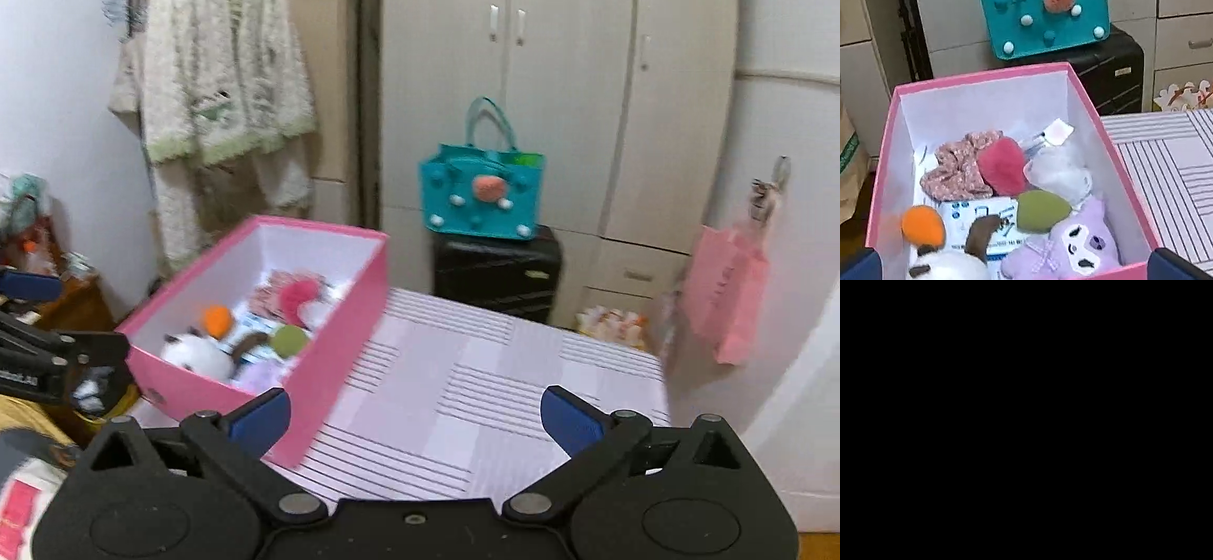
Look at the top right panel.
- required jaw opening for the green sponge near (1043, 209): 0.05m.
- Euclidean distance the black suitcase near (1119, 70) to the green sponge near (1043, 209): 0.72m.
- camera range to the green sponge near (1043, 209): 0.38m.
